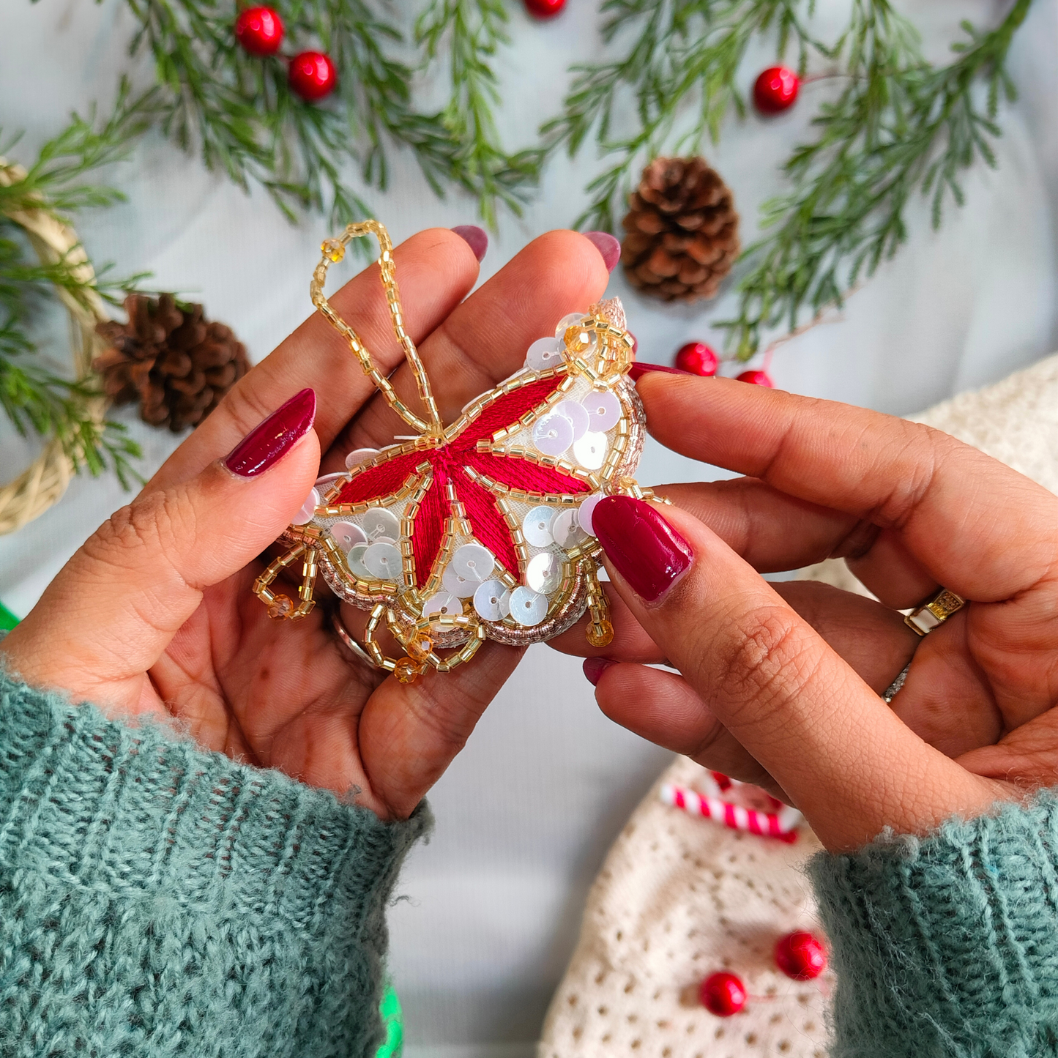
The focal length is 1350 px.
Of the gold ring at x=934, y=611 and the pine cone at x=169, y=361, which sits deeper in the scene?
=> The pine cone
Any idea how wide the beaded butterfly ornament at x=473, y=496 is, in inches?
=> 3.0 in
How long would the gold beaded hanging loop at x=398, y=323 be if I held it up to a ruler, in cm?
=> 4.0 cm
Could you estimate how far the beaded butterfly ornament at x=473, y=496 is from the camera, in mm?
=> 243 mm
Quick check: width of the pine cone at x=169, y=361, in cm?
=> 3.3 cm
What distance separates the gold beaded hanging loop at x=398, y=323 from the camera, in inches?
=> 9.6 in
